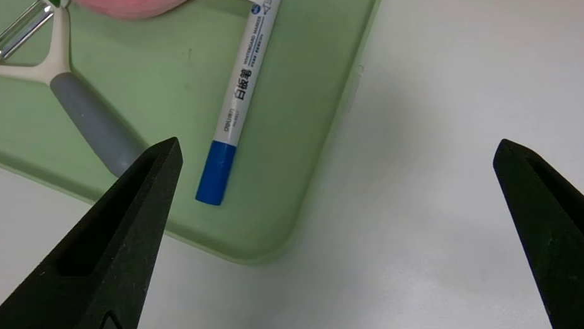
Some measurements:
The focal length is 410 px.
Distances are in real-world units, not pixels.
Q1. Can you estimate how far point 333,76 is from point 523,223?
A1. ~17.8 centimetres

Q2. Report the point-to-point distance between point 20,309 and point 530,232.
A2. ~10.4 centimetres

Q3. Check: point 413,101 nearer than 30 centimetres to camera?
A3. yep

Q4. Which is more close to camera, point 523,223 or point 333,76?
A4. point 523,223

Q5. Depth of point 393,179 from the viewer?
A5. ~24.8 centimetres

